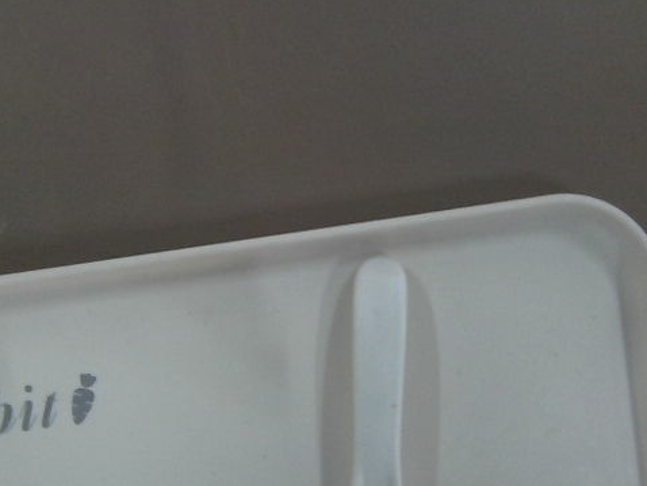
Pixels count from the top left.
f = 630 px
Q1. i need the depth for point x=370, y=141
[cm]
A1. It's 21.4 centimeters away.

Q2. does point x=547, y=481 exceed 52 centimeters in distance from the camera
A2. No.

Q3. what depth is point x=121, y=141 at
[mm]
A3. 205 millimeters.

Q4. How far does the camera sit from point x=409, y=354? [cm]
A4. Point x=409, y=354 sits about 21.3 centimeters away.

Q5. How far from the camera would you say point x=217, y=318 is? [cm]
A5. 20.8 centimeters.

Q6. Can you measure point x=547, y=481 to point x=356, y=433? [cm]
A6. I'd say 7.3 centimeters.

